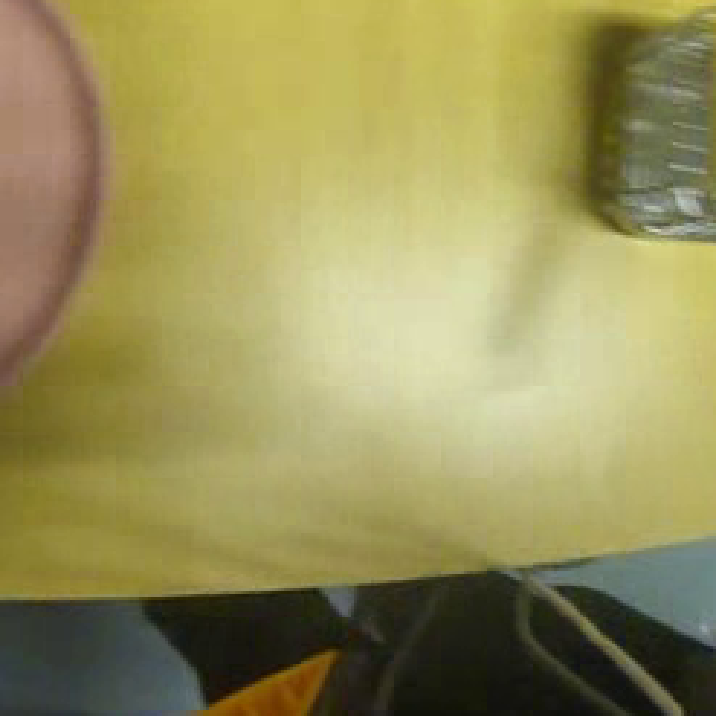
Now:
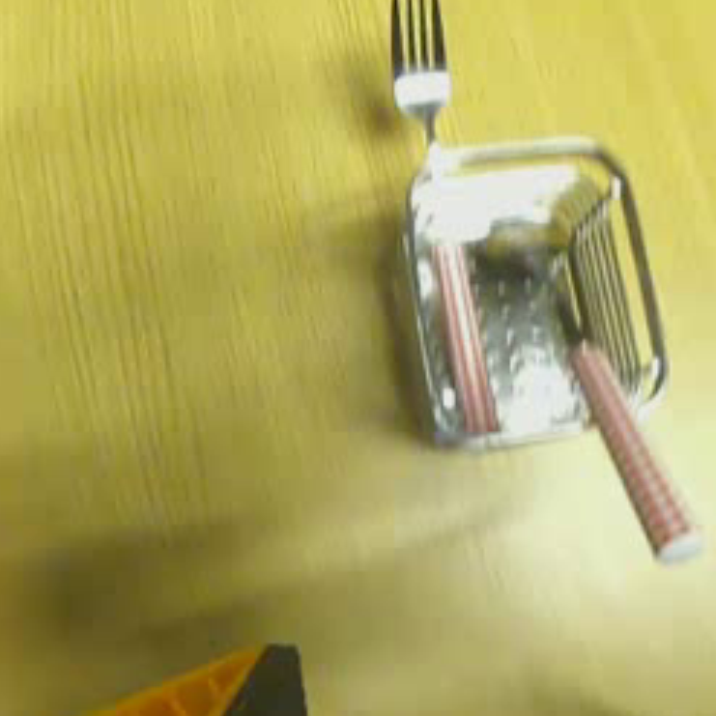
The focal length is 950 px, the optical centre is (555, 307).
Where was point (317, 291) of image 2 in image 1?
[537, 58]
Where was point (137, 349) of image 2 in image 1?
[363, 60]
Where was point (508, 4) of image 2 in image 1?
out of view
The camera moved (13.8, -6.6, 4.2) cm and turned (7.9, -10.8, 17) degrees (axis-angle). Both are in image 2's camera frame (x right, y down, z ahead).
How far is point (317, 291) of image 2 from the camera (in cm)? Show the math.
Same point in image 1: (537, 58)
Lens distortion: too large to triangulate
Estimated depth ≈ 37.8 cm
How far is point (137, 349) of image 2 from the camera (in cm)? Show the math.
Same point in image 1: (363, 60)
Lens distortion: too large to triangulate
Estimated depth ≈ 35.8 cm
